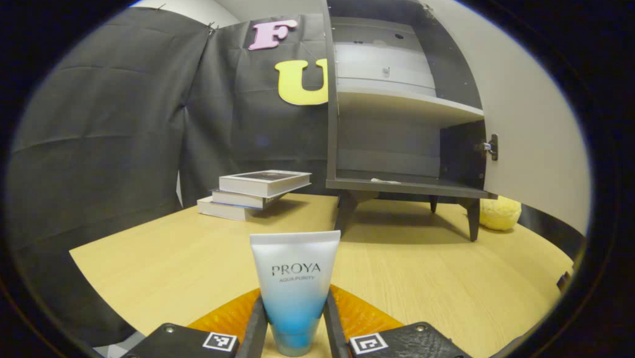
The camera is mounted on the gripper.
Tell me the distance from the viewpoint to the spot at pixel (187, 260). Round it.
Close to 10in.
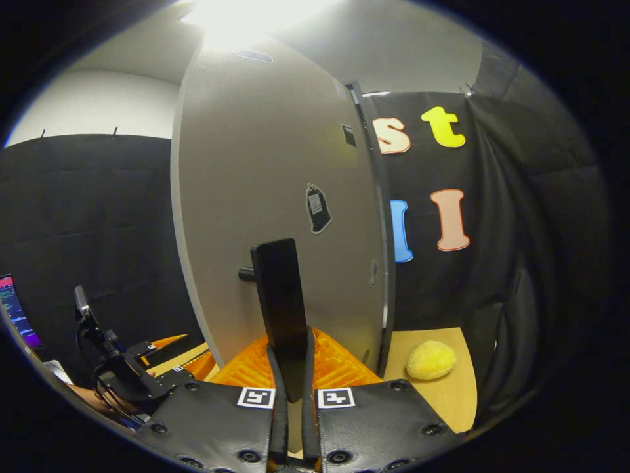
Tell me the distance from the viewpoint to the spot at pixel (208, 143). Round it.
Close to 5in.
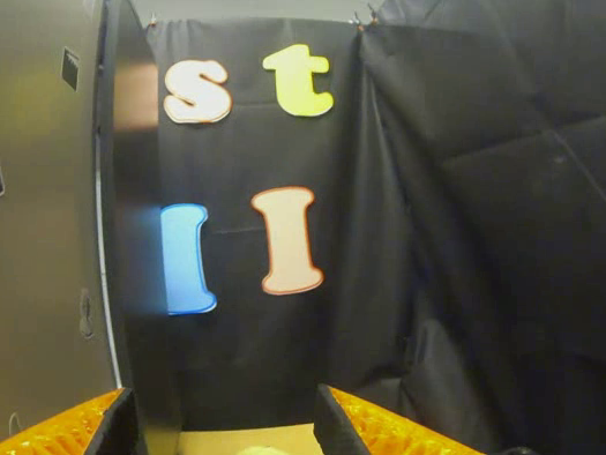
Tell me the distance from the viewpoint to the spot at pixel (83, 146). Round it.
Close to 12in.
